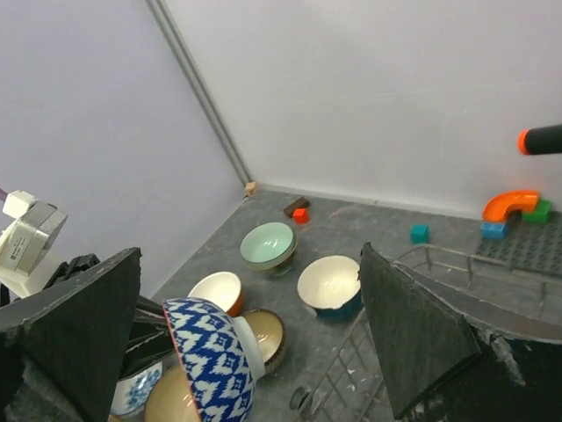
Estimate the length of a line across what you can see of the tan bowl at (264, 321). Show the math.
Physical span ≈ 9.6 cm
Opposite edges: (259, 310), (281, 363)
Span in pixels = √((281 − 259)² + (363 − 310)²) = 57 px
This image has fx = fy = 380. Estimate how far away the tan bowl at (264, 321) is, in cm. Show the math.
Distance = focal length × physical span ÷ span in pixels = 380 × 9.6 ÷ 57 = 64.0 cm
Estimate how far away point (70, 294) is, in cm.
9.5
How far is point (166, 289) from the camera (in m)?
0.887
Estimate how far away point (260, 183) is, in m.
1.091
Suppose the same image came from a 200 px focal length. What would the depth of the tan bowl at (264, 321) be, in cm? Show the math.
Distance = focal length × physical span ÷ span in pixels = 200 × 9.6 ÷ 57 = 33.7 cm
